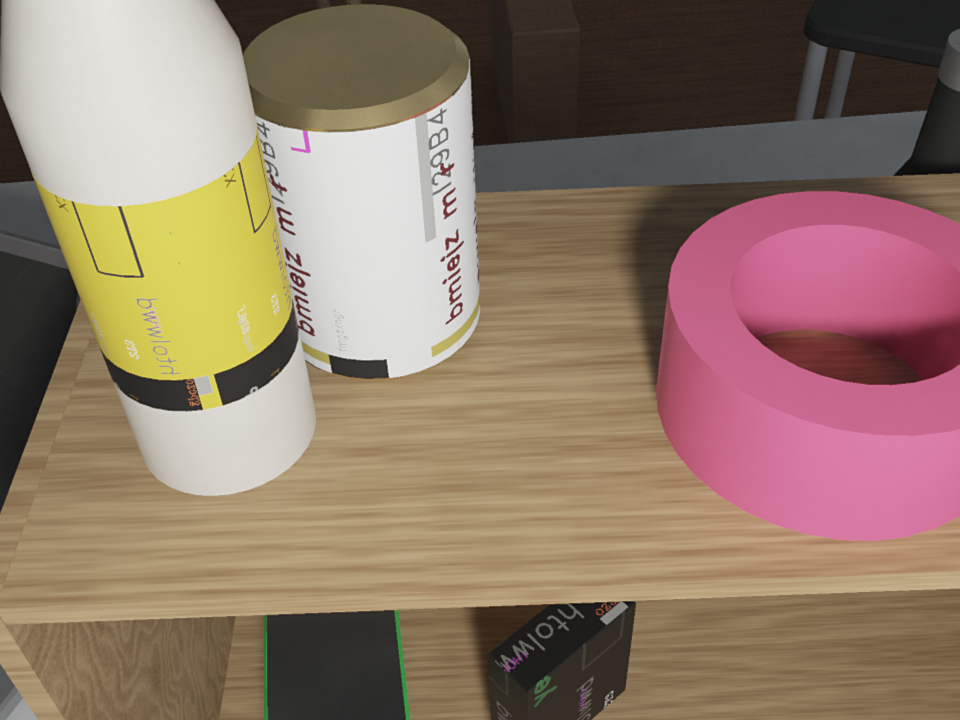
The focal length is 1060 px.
Question: I'd like the distance from the camera to the box located at (562, 662). Roughly is fine. Answer in a sentence.
Answer: From where the picture was taken, the box located at (562, 662) is about 488 mm away.

Question: Figure out whether pixel (474, 58) or the can located at (371, 184) is nearer the camera. Answer in a sentence.
Answer: Between the can located at (371, 184) and pixel (474, 58), the one closer to the camera is the can located at (371, 184).

Question: Which is closer: pixel (910, 331), pixel (85, 277)? Answer in a sentence.
Answer: Between pixel (910, 331) and pixel (85, 277), the one closer to the camera is pixel (85, 277).

Question: whether pixel (305, 311) is farther from the viewer than pixel (300, 5)
Answer: No.

Question: Checking: how far is pixel (3, 117) from my camera right now? Roughly is fine. Tell me briefly.
Answer: Pixel (3, 117) has a depth from the camera of 2349 mm.

Question: How far from the can located at (371, 184) is the box located at (562, 662)? Roughly is fine. Answer in a sentence.
Answer: The real-world distance between the box located at (562, 662) and the can located at (371, 184) is approximately 265 mm.

